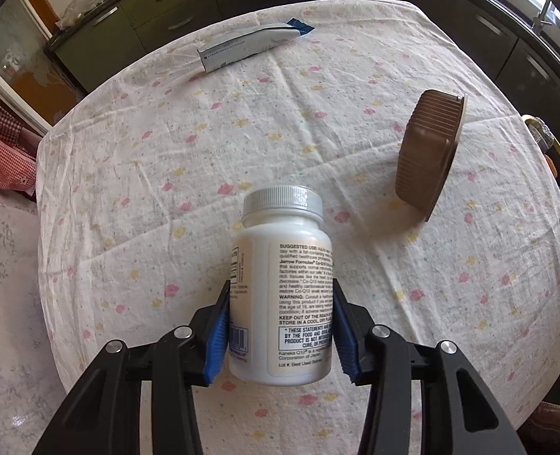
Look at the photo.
Taking depth into account, the crushed white tube seen at [249, 46] and the brown plastic tray seen at [428, 157] are 8 in apart.
From the look of it, the brown plastic tray seen at [428, 157] is 4 in from the camera.
The white supplement bottle seen at [281, 284] and the crushed white tube seen at [249, 46] differ in depth, and the closer of them is the white supplement bottle.
